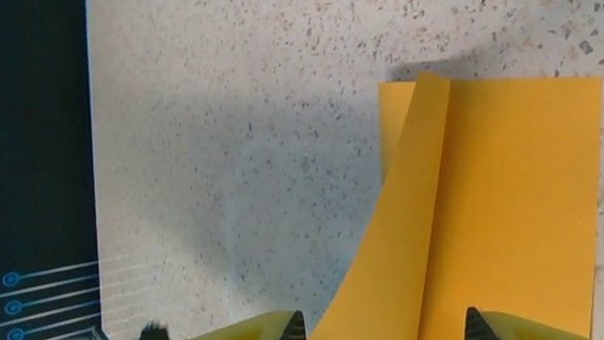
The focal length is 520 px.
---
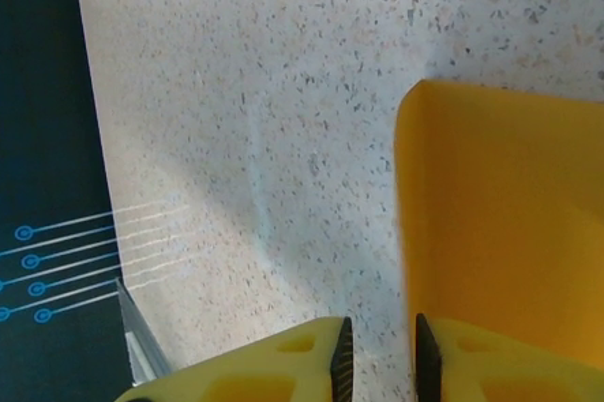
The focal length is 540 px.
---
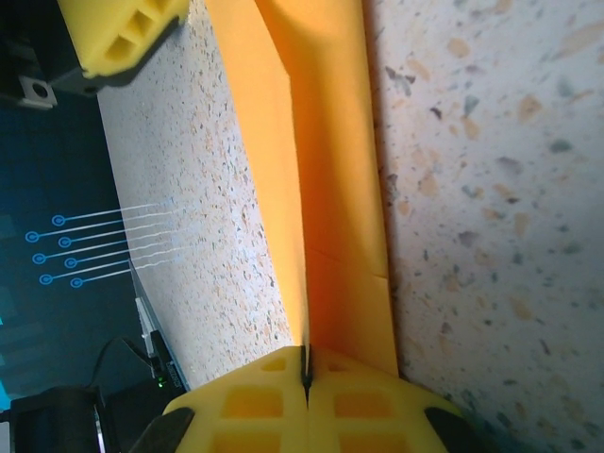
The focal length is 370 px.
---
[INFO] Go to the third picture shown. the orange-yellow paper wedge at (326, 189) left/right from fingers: right by 0.3 cm
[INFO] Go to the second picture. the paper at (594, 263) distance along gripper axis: 2.2 cm
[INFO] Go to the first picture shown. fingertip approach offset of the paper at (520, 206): 8.9 cm
